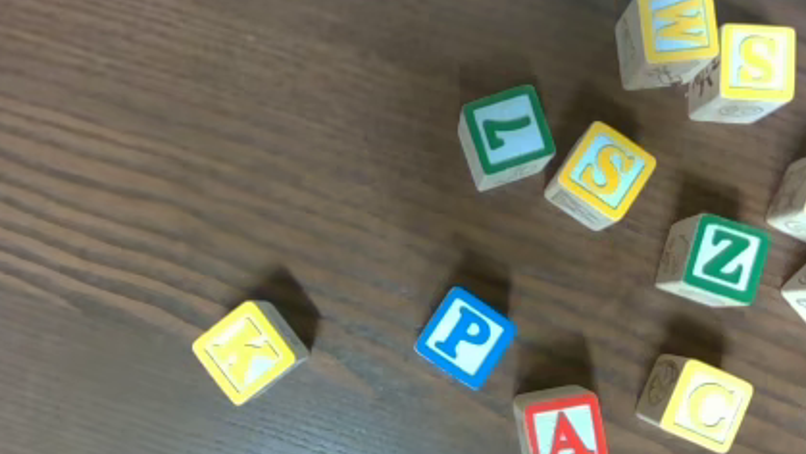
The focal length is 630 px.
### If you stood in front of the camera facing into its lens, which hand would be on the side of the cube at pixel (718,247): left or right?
Left.

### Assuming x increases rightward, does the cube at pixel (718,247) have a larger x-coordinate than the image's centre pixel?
Yes.

